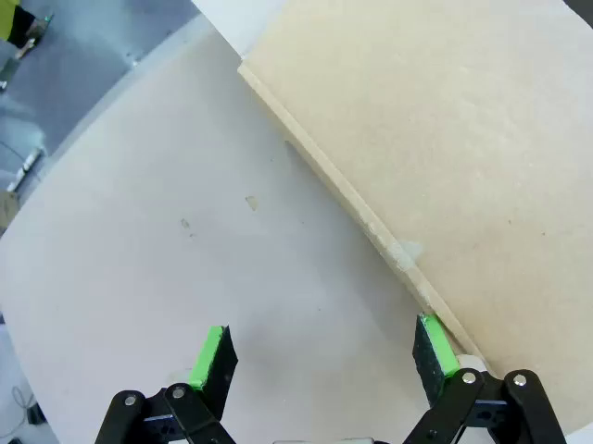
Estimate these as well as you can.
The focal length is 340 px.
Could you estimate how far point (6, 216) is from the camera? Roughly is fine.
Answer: 141cm
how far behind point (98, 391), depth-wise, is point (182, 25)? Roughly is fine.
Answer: 106cm
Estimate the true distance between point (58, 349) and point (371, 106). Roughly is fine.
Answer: 38cm
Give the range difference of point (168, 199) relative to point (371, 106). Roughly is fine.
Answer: 15cm
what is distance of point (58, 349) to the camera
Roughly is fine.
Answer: 29cm
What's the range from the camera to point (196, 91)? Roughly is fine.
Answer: 28cm
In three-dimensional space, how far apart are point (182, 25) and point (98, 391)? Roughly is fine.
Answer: 158cm
